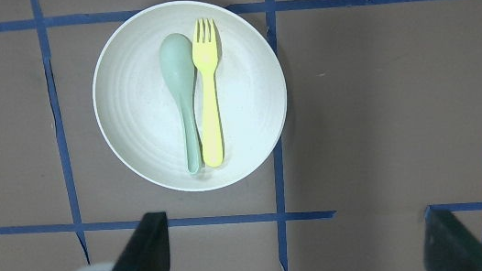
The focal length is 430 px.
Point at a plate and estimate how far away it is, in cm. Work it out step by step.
Location: (138, 102)
Edges: (93, 96), (287, 96)
Size in pixels = 287 − 93 = 194 px
True size ≈ 19.7 cm
Distance from the camera = focal length × true size / size in pixels = 430 × 19.7 / 194 = 43.7 cm
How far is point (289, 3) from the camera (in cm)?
43.4
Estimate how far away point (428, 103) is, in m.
0.458
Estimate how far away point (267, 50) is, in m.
0.424
